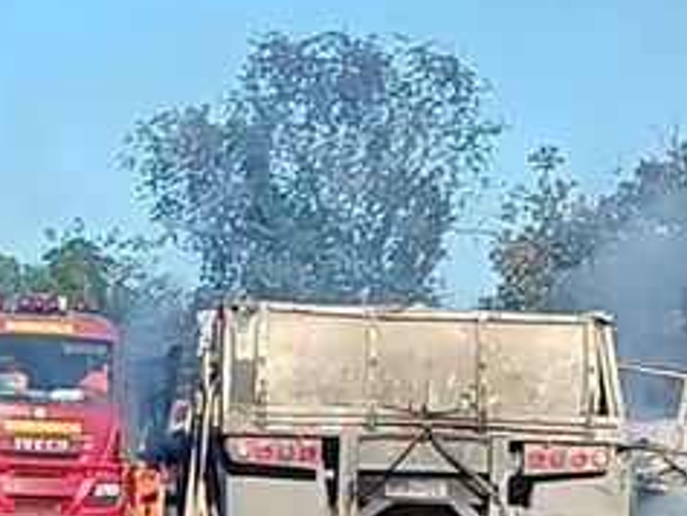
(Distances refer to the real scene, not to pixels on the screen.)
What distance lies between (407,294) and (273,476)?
58.7ft

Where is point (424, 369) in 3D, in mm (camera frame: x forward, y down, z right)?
(17673, 757, 551)

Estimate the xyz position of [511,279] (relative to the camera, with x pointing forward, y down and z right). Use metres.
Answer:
(33.09, 0.28, 2.14)

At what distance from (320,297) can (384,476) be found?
18.0 m

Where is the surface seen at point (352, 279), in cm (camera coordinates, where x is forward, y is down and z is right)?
(3585, 30, 12)

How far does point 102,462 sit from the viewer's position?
31.9 m

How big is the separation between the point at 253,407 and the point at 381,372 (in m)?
0.97

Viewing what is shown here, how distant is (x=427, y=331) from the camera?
58.3ft

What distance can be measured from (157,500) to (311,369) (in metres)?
2.46

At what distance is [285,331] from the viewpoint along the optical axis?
1757cm

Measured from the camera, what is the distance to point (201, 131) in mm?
38134

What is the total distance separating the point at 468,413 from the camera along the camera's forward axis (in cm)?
1751

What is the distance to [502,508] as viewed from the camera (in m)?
17.2

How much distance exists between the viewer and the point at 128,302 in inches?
1565

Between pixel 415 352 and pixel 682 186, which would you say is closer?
pixel 415 352

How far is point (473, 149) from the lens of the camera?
3861 cm

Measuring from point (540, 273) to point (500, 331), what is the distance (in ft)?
48.8

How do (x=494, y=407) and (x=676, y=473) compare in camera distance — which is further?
(x=676, y=473)

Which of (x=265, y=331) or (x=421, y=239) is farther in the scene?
(x=421, y=239)

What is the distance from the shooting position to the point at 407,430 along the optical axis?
56.5 feet

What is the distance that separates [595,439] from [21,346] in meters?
15.2

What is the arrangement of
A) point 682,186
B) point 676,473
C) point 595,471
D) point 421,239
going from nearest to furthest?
point 595,471 < point 676,473 < point 682,186 < point 421,239

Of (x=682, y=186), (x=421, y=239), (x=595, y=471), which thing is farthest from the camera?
(x=421, y=239)
